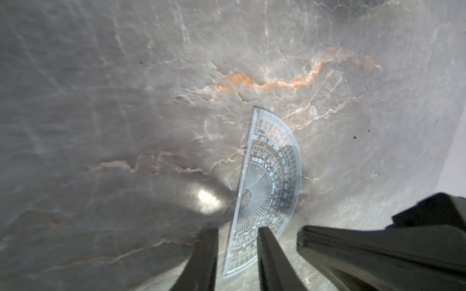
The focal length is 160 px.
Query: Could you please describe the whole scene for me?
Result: A clear, half-round protractor lies on a glossy grey surface with a marble-like pattern of pale and orange-brown veins. Black gripper parts reach in from the bottom and lower right of the view. A bright spot of light reflects off the surface to the left of the protractor.
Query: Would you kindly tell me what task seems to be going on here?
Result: Possibly picking up or placing a protractor
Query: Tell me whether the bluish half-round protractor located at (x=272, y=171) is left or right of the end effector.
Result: right
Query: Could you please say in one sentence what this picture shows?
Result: The picture shows a transparent protractor on a grey marble-patterned surface, with a black gripper close by.
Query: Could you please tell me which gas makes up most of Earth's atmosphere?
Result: Nitrogen
